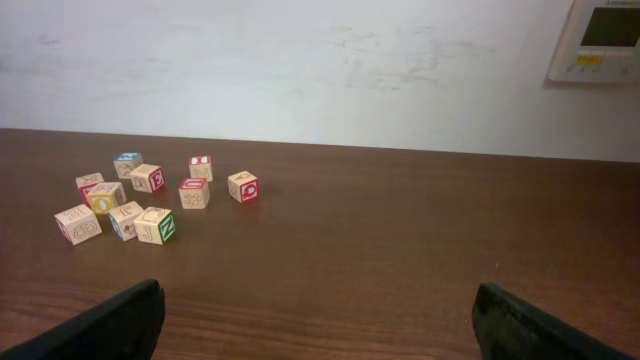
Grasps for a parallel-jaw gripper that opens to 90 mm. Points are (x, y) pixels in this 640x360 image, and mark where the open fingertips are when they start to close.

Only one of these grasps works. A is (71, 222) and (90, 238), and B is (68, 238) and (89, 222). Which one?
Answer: A

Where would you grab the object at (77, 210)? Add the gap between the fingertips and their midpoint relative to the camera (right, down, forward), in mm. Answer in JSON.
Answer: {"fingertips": [[42, 246], [112, 215]], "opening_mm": 74, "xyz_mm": [-279, 60, 378]}

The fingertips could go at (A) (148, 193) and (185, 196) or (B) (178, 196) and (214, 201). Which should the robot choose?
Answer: B

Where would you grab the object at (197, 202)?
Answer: [[176, 198], [216, 199]]

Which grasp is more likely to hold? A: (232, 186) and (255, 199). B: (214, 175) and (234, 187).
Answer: A

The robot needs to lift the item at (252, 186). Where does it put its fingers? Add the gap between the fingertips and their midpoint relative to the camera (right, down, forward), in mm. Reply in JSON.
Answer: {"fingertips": [[223, 199], [260, 185]], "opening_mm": 60, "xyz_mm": [-105, 19, 461]}

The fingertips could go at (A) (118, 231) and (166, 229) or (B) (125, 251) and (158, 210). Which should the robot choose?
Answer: B

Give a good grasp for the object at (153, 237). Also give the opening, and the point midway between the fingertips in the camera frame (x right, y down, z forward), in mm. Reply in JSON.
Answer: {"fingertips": [[105, 243], [187, 224]], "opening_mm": 87, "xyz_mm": [-197, 64, 376]}

